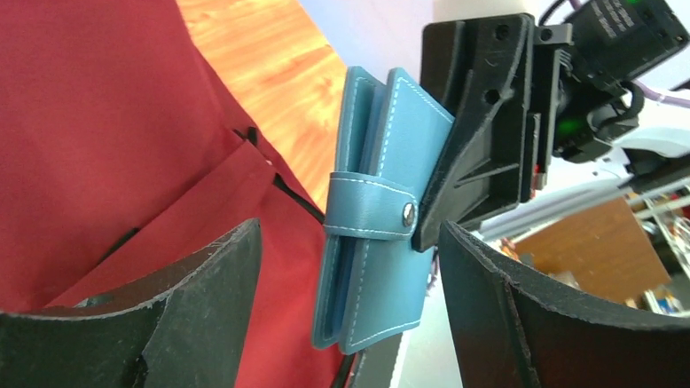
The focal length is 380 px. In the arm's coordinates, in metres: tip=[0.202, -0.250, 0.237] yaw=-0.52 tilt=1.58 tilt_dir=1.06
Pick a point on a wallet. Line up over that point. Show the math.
Wallet: pixel (373, 232)
Spot straight below the gripper: (349, 227)
Error right in the image ≈ 0.001 m
Error up in the image ≈ -0.008 m
Image right, in the arm's axes = (cos(yaw), sin(yaw)) = (cos(-0.52), sin(-0.52)) = (0.868, -0.497)
Image up, in the arm's axes = (-sin(yaw), cos(yaw)) = (0.497, 0.868)
Move = error right · image right + error up · image up = 0.001 · (0.868, -0.497) + (-0.008) · (0.497, 0.868) = (-0.003, -0.007) m
Target = tip + move = (0.202, -0.250) + (-0.003, -0.007) = (0.199, -0.257) m
Distance to move = √((-0.003)² + (-0.007)²) = 0.008 m
Lined up to begin with (within 0.02 m)? 0.008 < 0.02, so yes
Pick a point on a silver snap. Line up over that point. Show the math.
Silver snap: pixel (409, 216)
Spot straight below the gripper: (349, 227)
Error right in the image ≈ 0.018 m
Error up in the image ≈ 0.006 m
Image right, in the arm's axes = (cos(yaw), sin(yaw)) = (cos(-0.52), sin(-0.52)) = (0.868, -0.497)
Image up, in the arm's axes = (-sin(yaw), cos(yaw)) = (0.497, 0.868)
Move = error right · image right + error up · image up = 0.018 · (0.868, -0.497) + 0.006 · (0.497, 0.868) = (0.019, -0.004) m
Target = tip + move = (0.202, -0.250) + (0.019, -0.004) = (0.221, -0.254) m
Distance to move = √(0.019² + (-0.004)²) = 0.019 m
Lined up to begin with (within 0.02 m)? 0.019 < 0.02, so yes
